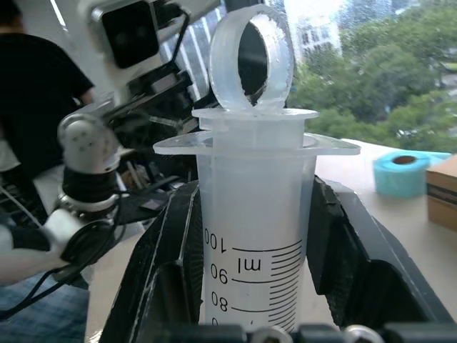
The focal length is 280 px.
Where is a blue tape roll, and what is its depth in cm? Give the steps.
Pixel: (400, 174)
Edges: (409, 198), (412, 151)
Span in the image = √((412 − 409)² + (198 − 151)²) = 47 px
Real span ≈ 8.0 cm
Depth = focal length × real span / span in the image = 280 × 8.0 / 47 = 47.7 cm
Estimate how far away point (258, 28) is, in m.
0.07
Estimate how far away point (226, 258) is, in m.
0.08
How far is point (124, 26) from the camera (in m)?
0.18
